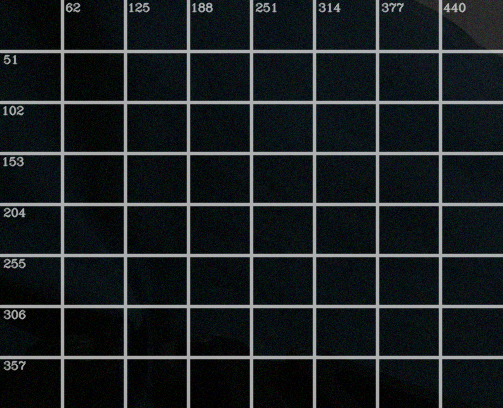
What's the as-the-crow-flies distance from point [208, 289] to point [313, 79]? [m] 0.094
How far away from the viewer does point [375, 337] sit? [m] 0.175
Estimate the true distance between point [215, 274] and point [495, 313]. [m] 0.126
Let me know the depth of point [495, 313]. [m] 0.197
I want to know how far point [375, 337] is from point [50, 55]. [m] 0.153
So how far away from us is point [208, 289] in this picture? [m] 0.160
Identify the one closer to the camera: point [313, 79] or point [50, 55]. point [50, 55]
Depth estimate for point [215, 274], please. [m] 0.162
